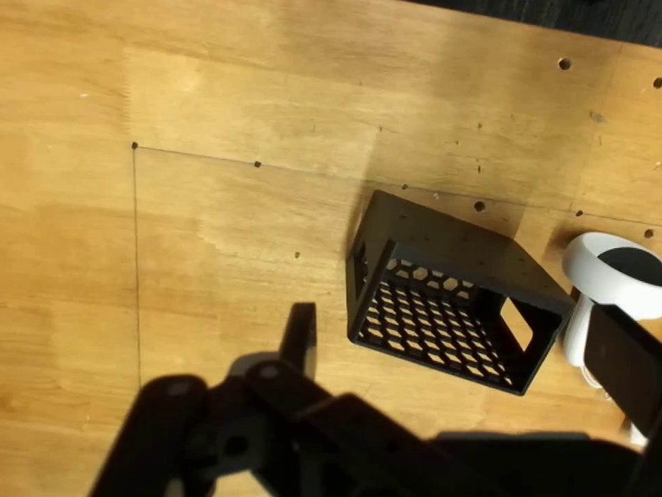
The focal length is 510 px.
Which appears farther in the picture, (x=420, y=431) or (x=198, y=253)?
(x=420, y=431)

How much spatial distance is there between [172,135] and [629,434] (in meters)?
0.542

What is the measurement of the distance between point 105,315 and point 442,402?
339mm

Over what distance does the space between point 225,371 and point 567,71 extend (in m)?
0.409

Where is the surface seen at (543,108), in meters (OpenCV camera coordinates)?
(0.176, -0.116, 0.411)

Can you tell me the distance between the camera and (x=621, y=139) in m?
0.418

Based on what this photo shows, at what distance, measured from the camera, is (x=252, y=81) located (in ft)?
1.346

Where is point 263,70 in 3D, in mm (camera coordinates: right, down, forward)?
(-54, -142, 407)

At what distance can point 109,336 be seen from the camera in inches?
19.36

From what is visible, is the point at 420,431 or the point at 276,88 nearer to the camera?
the point at 276,88

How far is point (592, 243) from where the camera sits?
41.7cm

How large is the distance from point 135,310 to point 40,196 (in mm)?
127

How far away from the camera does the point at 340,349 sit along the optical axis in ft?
1.617

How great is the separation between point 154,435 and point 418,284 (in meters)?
0.386

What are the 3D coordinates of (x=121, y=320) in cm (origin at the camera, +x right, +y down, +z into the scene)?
(-19.6, 6.8, 48.6)

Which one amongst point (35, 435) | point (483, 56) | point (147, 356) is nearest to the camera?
point (483, 56)

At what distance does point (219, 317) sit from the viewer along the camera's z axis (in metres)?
0.483

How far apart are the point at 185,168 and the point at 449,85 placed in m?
0.230

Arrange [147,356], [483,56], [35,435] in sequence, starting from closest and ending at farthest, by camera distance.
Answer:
[483,56] < [147,356] < [35,435]

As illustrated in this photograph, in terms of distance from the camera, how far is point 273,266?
464 mm

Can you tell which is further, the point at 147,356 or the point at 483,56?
the point at 147,356

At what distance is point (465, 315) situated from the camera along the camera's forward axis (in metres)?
0.448

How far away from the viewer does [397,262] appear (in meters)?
0.459
